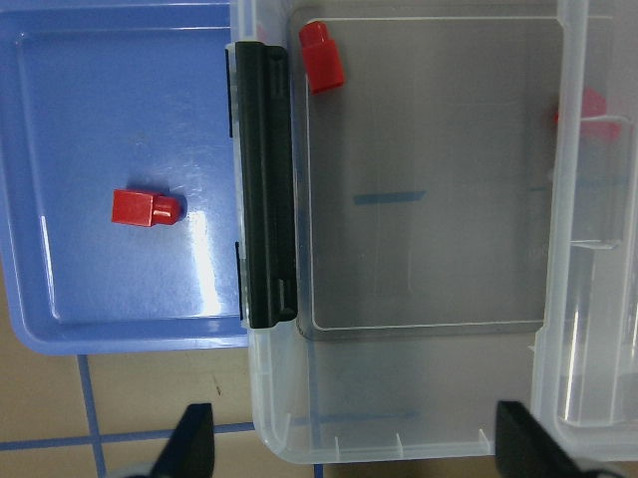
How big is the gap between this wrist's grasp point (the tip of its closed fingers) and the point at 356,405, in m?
0.362

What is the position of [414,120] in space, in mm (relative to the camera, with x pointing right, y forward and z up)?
(90, 456, 117)

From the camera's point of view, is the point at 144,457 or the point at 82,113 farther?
the point at 144,457

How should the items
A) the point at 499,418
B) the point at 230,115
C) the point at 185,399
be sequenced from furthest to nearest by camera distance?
the point at 185,399 > the point at 230,115 > the point at 499,418

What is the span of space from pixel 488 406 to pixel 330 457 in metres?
0.256

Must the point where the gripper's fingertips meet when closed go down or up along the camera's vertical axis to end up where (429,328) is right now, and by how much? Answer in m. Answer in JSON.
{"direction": "down", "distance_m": 0.037}

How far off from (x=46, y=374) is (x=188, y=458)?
0.454 m

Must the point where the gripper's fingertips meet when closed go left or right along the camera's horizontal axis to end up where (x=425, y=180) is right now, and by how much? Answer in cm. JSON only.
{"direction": "right", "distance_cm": 9.1}

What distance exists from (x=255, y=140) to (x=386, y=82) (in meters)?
0.214

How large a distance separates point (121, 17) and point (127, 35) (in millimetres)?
18

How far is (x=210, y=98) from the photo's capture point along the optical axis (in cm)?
44.6

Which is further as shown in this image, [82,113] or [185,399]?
[185,399]

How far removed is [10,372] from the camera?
0.480 metres

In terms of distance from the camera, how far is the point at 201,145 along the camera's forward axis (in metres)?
0.453

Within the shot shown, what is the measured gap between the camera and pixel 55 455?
0.496 metres

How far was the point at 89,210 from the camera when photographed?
1.504 feet

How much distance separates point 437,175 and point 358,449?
10.64 inches

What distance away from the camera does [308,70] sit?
413 millimetres

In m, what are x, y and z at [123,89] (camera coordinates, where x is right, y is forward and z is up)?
(-0.192, 0.442, 0.144)

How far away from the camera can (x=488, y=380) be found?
50.0cm

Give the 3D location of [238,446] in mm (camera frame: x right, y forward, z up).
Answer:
(-92, 502, -227)

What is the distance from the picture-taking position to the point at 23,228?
44.6 cm

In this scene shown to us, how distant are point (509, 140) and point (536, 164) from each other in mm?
38

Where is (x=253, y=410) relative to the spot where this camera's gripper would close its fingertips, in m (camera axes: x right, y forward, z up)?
(-0.061, 0.168, -0.064)

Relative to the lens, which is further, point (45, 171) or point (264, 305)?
point (45, 171)

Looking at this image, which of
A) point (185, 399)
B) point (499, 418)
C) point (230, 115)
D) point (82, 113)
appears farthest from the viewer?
point (185, 399)

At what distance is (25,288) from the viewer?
45.0cm
